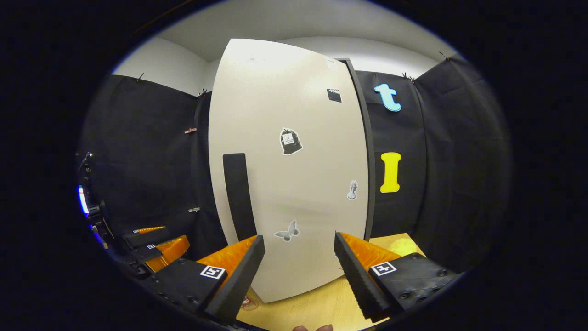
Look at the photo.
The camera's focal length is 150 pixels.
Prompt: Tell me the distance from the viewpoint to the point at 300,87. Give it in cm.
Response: 12.5 centimetres

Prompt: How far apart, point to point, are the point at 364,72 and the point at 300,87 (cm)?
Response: 50.6 centimetres

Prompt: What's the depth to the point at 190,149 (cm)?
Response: 52.1 centimetres

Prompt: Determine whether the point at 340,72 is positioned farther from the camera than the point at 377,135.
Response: no

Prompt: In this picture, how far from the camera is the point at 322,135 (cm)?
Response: 13.5 centimetres

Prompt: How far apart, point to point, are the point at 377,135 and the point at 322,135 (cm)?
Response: 36.6 centimetres

